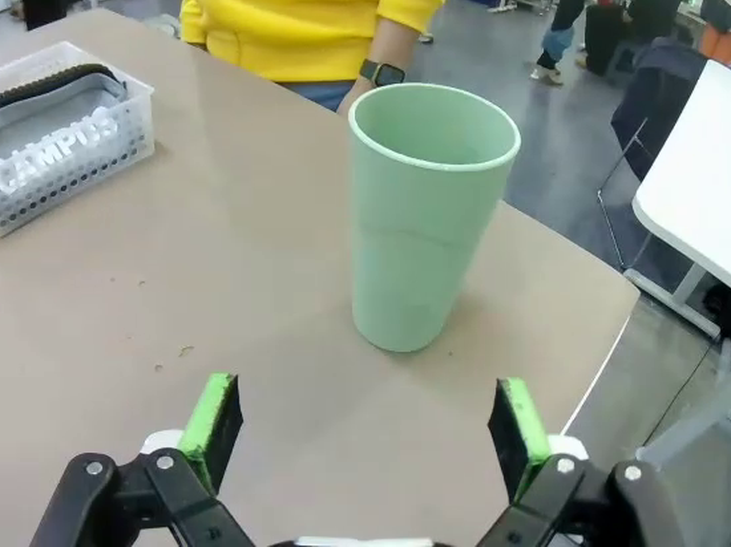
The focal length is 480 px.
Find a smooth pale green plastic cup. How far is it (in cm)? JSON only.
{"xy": [431, 217], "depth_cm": 23.0}
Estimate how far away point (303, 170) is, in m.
0.462
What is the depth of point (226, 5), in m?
0.625
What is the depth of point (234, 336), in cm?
32.1
